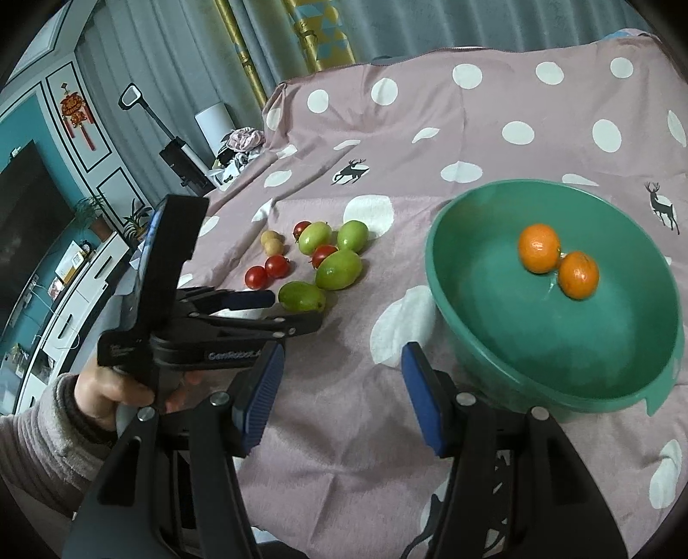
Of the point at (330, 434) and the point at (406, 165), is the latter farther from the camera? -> Yes.
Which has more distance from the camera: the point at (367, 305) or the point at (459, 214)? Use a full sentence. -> Ranking the point at (459, 214) and the point at (367, 305) by depth, the farther comes out as the point at (367, 305).
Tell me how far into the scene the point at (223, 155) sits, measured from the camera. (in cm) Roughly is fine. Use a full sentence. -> The point at (223, 155) is at a depth of 78cm.
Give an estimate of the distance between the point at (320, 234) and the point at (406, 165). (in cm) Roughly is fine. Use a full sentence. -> The segment joining the point at (320, 234) and the point at (406, 165) has a length of 22cm.
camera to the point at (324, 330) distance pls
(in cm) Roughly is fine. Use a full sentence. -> In camera coordinates, the point at (324, 330) has a depth of 24cm.
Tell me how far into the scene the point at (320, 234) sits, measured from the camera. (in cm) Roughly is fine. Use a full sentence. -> The point at (320, 234) has a depth from the camera of 31cm.
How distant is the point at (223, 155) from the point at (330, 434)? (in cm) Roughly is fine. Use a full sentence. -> The Euclidean distance from the point at (330, 434) to the point at (223, 155) measures 94cm.
